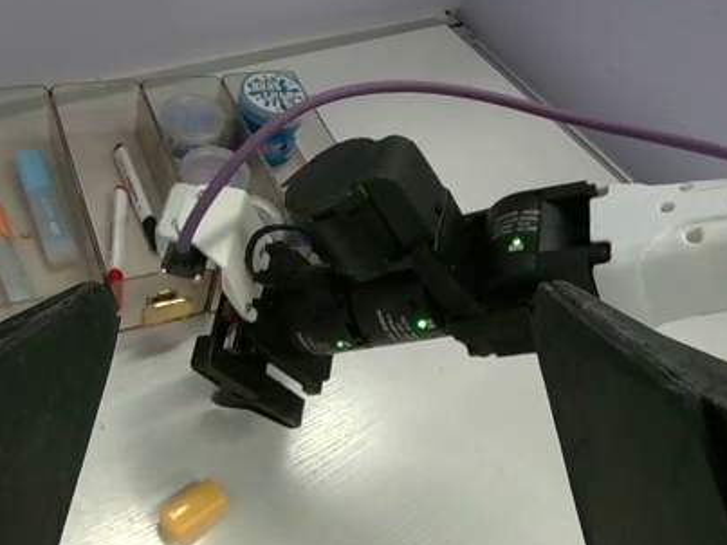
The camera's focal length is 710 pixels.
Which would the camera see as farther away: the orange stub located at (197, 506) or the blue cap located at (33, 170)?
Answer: The blue cap
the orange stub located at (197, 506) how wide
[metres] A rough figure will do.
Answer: 0.03 metres
